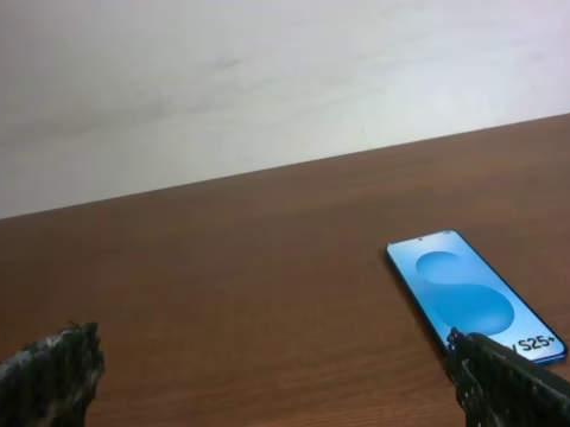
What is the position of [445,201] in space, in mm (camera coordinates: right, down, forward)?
(189, -15, 454)

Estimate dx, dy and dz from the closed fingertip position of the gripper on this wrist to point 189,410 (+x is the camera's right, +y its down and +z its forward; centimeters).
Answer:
(-6.7, 10.9, 18.0)

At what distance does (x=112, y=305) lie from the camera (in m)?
0.397

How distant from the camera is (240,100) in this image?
57.6 cm

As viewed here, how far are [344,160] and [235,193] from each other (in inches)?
6.98

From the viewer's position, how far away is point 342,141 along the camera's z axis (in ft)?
2.020

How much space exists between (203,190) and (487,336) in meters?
0.444

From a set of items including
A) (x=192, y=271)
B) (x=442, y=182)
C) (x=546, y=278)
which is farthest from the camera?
(x=442, y=182)

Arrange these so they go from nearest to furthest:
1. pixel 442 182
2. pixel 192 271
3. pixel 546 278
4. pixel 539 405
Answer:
pixel 539 405
pixel 546 278
pixel 192 271
pixel 442 182

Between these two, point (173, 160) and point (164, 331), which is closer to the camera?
point (164, 331)

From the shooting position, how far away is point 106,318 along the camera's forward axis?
1.246ft

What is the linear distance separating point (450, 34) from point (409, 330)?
44.2 cm

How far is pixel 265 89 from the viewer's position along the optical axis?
57.0 cm

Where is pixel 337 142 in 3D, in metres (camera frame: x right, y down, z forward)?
(0.084, -0.112, 0.616)

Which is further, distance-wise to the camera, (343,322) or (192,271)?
(192,271)

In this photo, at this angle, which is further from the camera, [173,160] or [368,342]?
[173,160]

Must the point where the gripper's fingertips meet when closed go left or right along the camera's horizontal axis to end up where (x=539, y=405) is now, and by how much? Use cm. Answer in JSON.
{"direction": "right", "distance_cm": 4.6}

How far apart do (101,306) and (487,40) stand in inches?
24.02

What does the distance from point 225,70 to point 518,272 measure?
0.445 meters

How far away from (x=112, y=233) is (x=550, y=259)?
516 mm

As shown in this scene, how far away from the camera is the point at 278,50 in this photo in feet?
1.785

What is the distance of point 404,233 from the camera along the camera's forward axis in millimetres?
416

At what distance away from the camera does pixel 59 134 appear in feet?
1.929

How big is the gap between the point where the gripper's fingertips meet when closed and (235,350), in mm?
239

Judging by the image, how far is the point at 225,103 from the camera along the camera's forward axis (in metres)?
0.577

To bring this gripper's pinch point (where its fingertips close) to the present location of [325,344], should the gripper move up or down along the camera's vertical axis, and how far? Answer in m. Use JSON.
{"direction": "down", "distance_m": 0.070}

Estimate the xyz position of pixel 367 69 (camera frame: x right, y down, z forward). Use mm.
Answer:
(120, -210, 562)
